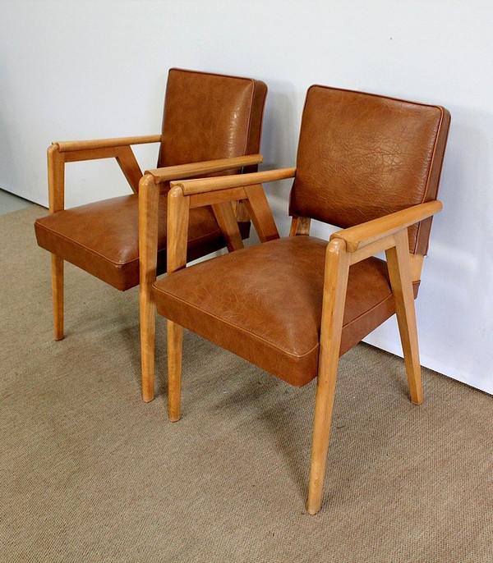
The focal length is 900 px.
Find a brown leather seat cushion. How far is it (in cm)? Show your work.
Pixel: (274, 304)
Edge pixels: (157, 300), (393, 305)
Span in the image = √((393 - 157)² + (305 - 300)²) = 236 px
True span ≈ 54.4 cm
Depth = focal length · true span / span in the image = 900 · 54.4 / 236 = 207.5 cm
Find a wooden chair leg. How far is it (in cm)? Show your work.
Pixel: (326, 366)
Edge pixels: (311, 514), (338, 240)
Span in the image = √((338 - 311)² + (514 - 240)²) = 275 px
True span ≈ 59.2 cm
Depth = focal length · true span / span in the image = 900 · 59.2 / 275 = 193.7 cm
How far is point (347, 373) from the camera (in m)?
2.594
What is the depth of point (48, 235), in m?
2.490
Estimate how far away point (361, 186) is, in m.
2.243
